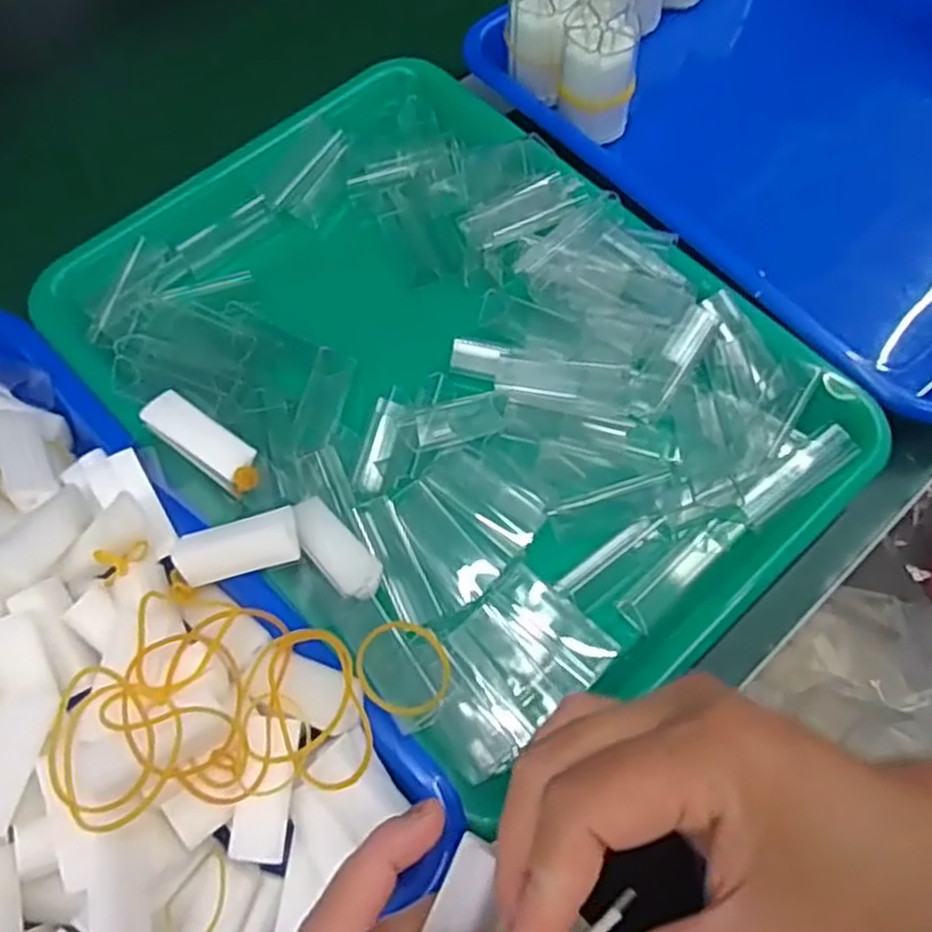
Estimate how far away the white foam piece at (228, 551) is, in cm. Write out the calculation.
Edges: (173, 565), (297, 532)
Actual span ≈ 4.9 cm
Span in pixels = sqrt((297 - 173)^2 + (565 - 532)^2) = 128 px
Focal length ≈ 780 px
Depth = focal length * actual span / span in pixels = 780 * 4.9 / 128 = 29.9 cm
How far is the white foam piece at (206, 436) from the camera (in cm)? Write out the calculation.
Edges: (147, 403), (257, 485)
Actual span ≈ 5.6 cm
Span in pixels = sqrt((257 - 147)^2 + (485 - 403)^2) = 137 px
Depth = focal length * actual span / span in pixels = 780 * 5.6 / 137 = 31.9 cm
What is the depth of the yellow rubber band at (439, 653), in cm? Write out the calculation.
Edges: (401, 621), (401, 719)
Actual span ≈ 3.6 cm
Span in pixels = 719 - 621 = 98 px
Depth = focal length * actual span / span in pixels = 780 * 3.6 / 98 = 28.7 cm
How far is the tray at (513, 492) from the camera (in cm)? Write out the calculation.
Edges: (243, 145), (698, 655)
Actual span ≈ 31.6 cm
Span in pixels = sqrt((698 - 243)^2 + (655 - 145)^2) = 683 px
Depth = focal length * actual span / span in pixels = 780 * 31.6 / 683 = 36.1 cm
